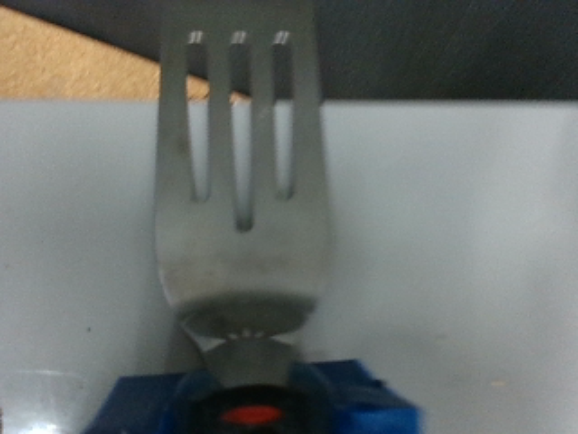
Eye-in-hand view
[INFO] 3D distance between the surface at (29, 178) and the surface at (87, 145): 1.5 cm
[INFO] the surface at (87, 145) camera depth: 13.5 cm
[INFO] the surface at (29, 178) distance to camera: 13.1 cm
